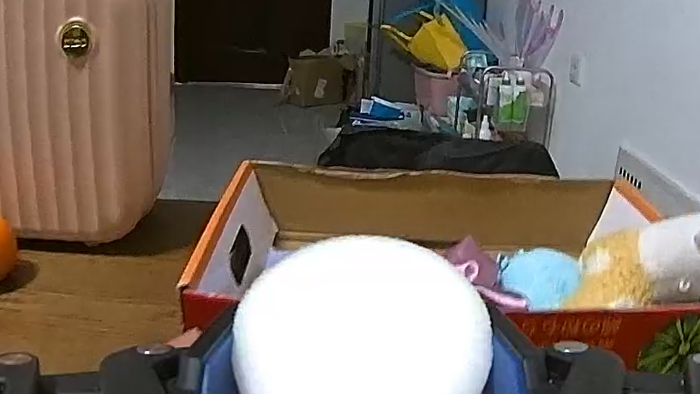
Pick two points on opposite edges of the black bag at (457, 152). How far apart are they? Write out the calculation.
True size ≈ 45.0 cm
Endpoints: (329, 147), (550, 156)
Apparent size = √((550 − 329)² + (156 − 147)²) = 221 px
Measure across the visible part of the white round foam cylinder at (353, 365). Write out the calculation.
True size ≈ 5.2 cm
Endpoints: (233, 365), (490, 365)
Apparent size = 490 − 233 = 257 px
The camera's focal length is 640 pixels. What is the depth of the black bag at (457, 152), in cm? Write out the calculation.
Distance from the camera = focal length × true size ÷ apparent size = 640 × 45.0 ÷ 221 = 130.3 cm
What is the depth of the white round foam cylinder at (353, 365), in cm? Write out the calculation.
Distance from the camera = focal length × true size ÷ apparent size = 640 × 5.2 ÷ 257 = 12.9 cm
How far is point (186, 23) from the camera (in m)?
4.71
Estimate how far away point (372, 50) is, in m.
3.13
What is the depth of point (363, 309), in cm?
13.0
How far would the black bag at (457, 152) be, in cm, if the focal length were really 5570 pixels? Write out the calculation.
Distance from the camera = focal length × true size ÷ apparent size = 5570 × 45.0 ÷ 221 = 1134.2 cm
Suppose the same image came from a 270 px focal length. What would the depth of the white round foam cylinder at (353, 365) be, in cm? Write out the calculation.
Distance from the camera = focal length × true size ÷ apparent size = 270 × 5.2 ÷ 257 = 5.5 cm
